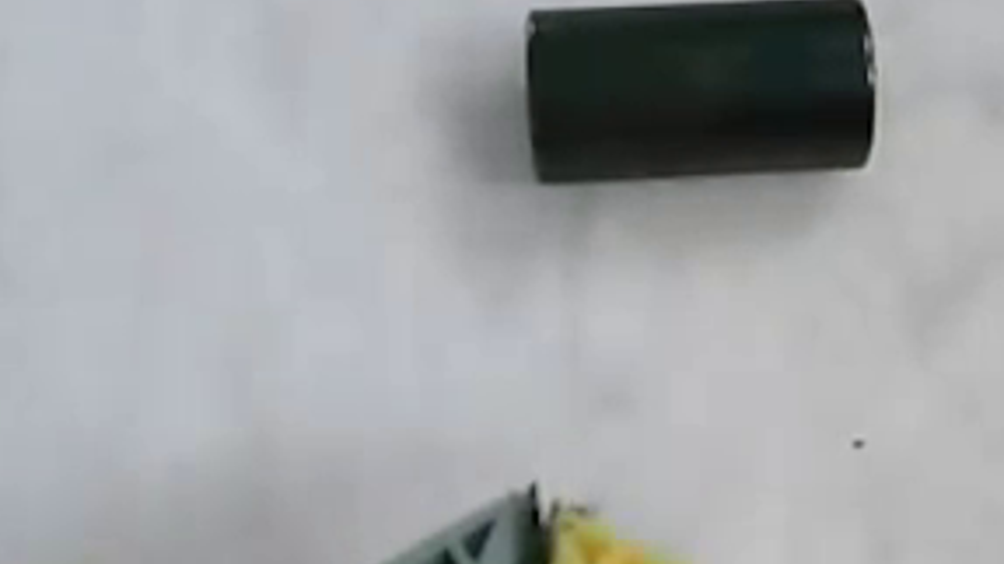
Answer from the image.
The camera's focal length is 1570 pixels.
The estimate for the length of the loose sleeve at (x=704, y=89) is 3 cm.
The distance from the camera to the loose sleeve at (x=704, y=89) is 15 cm.
